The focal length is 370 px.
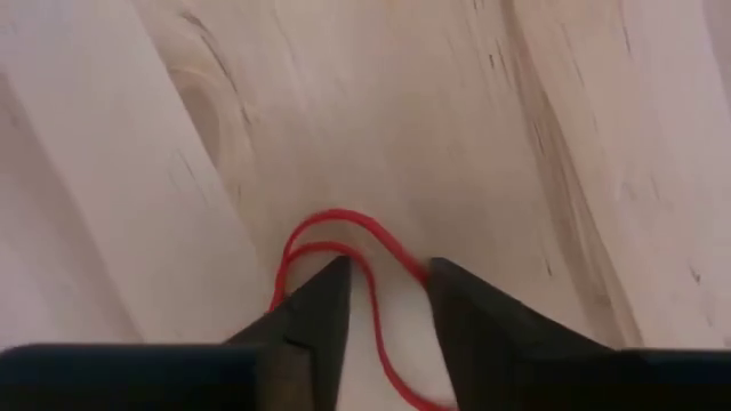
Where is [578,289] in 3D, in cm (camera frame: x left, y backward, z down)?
(-6.2, -10.6, 2.4)

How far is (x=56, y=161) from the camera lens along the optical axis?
0.099 metres

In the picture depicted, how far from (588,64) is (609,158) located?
25 millimetres

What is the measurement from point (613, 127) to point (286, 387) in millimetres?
102

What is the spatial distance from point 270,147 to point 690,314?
13.0 centimetres

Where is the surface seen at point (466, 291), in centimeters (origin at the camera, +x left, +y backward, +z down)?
(-2.3, -8.1, 1.8)

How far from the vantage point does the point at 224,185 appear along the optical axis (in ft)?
0.329

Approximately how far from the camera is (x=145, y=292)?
107 millimetres

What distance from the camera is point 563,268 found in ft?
0.343

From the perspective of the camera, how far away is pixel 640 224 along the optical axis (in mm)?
102

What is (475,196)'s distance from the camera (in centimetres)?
10.1

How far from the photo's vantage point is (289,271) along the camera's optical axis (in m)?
0.105

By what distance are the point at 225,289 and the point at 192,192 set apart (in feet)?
0.096

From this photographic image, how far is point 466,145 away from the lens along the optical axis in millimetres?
98

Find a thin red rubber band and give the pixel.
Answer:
(384, 236)
